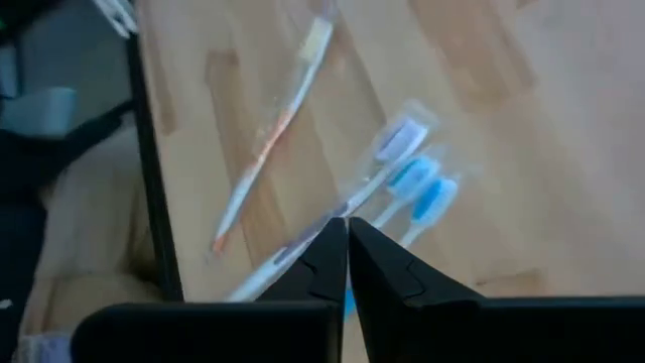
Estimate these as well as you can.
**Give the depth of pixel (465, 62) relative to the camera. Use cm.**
About 19.9 cm.

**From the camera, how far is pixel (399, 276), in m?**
About 0.066 m.

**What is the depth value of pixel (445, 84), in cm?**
About 20.0 cm.

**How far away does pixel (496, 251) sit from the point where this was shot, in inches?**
About 6.9 in.

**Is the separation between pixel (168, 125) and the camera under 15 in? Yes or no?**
Yes.

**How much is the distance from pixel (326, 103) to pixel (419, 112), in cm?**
About 6.4 cm.

